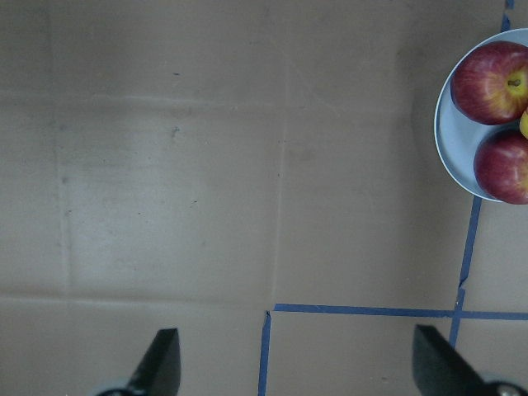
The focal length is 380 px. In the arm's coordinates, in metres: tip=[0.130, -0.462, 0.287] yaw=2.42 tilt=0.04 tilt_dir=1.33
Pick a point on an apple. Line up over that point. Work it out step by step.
Apple: pixel (490, 78)
Going straight down, the gripper lands at: (272, 213)
Offset right in the picture ≈ 0.202 m
Offset up in the picture ≈ 0.135 m
Picture right, in the arm's axes = (cos(yaw), sin(yaw)) = (cos(2.42), sin(2.42)) = (-0.751, 0.661)
Picture up, in the arm's axes = (-sin(yaw), cos(yaw)) = (-0.661, -0.751)
Move = offset right * picture right + offset up * picture up = 0.202 * (-0.751, 0.661) + 0.135 * (-0.661, -0.751) = (-0.241, 0.032) m
Target = tip + move = (0.130, -0.462) + (-0.241, 0.032) = (-0.111, -0.430) m
Length of the move = sqrt((-0.241)^2 + 0.032^2) = 0.243 m
Lined up already (within 0.02 m)? 0.243 >= 0.02, so no
